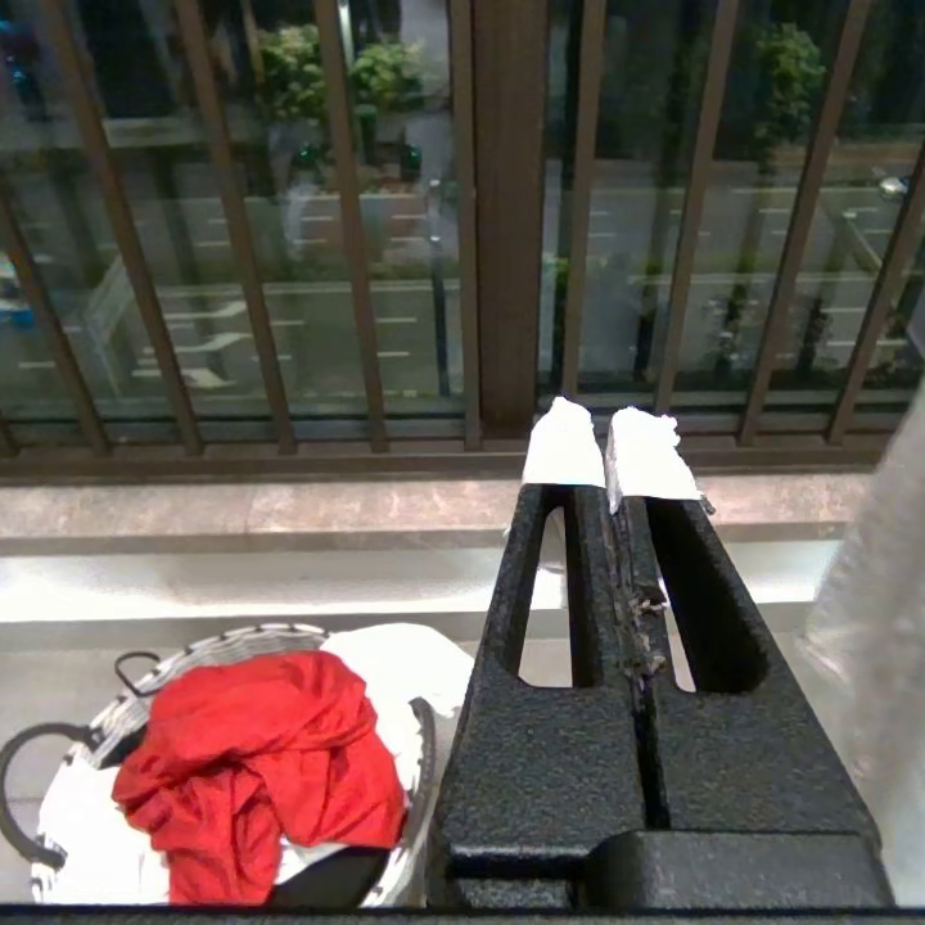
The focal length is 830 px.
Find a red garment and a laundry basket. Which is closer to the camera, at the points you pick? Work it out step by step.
Red garment: at (260, 762), depth ≈ 71.0 cm
Laundry basket: at (105, 740), depth ≈ 84.0 cm
Depths: 71.0 < 84.0
Answer: red garment
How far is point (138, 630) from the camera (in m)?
1.25
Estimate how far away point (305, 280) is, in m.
0.98
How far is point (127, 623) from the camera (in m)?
1.24
